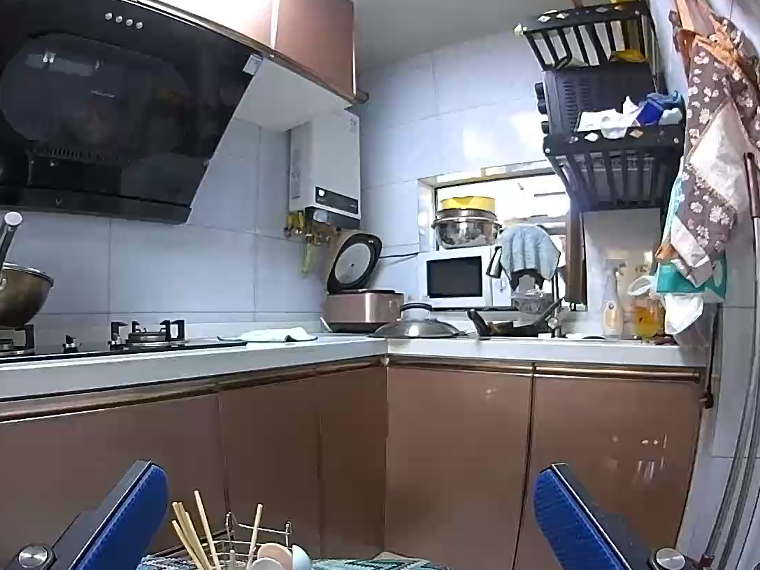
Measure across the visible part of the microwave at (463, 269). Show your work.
Physical size ≈ 25.0 cm
Edge pixels: (462, 247), (465, 308)
Size in pixels = √((465 - 462)² + (308 - 247)²) = 61 px
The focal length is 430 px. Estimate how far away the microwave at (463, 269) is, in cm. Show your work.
Distance from the camera = focal length × physical size / size in pixels = 430 × 25.0 / 61 = 176.2 cm
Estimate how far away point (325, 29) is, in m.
1.256
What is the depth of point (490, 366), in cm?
110.9
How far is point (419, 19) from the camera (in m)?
1.506
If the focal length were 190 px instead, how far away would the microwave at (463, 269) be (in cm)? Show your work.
Distance from the camera = focal length × physical size / size in pixels = 190 × 25.0 / 61 = 77.9 cm
